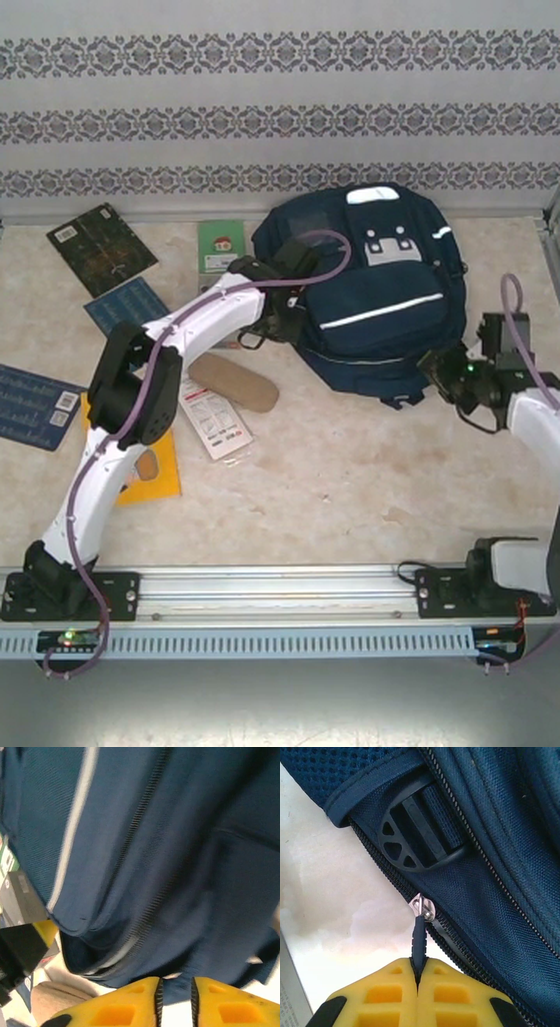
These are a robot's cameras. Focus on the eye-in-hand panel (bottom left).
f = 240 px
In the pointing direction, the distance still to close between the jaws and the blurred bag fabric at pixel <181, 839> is 0.053 m.
